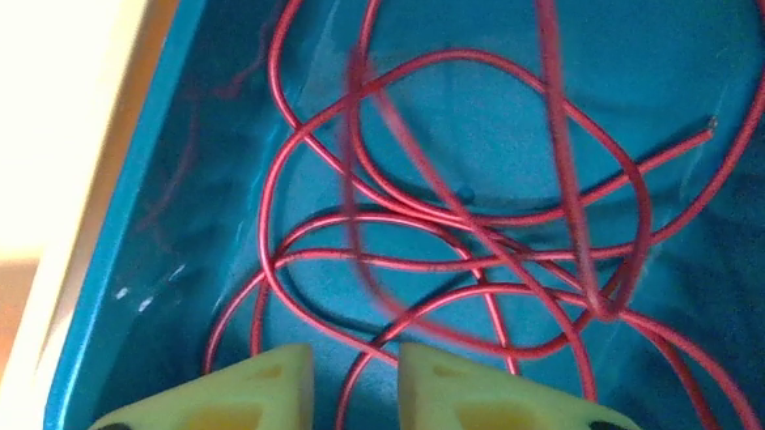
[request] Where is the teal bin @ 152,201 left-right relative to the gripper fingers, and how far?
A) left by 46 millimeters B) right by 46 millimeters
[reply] A)
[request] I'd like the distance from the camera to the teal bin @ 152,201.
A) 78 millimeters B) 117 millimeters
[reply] B)
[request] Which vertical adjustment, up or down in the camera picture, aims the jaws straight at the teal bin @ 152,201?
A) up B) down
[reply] A)
